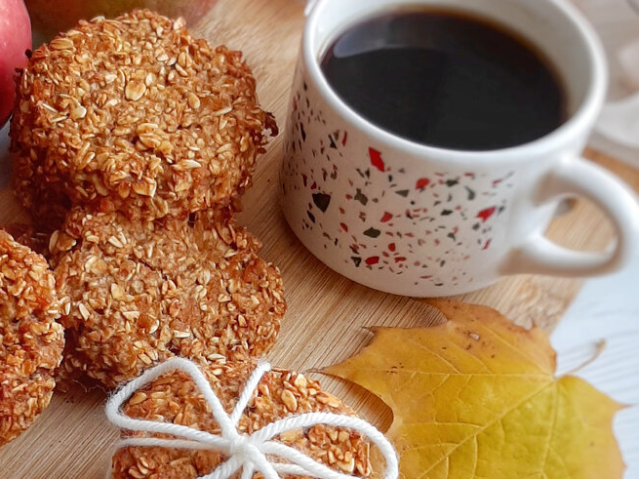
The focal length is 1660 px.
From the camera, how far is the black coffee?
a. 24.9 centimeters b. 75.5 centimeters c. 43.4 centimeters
c
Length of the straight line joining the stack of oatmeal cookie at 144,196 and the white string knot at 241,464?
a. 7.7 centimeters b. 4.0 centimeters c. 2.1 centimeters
a
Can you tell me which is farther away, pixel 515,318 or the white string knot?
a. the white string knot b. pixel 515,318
b
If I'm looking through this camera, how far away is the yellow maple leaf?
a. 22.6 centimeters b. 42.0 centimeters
b
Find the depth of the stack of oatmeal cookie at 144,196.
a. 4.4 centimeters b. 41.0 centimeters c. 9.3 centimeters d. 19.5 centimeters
b
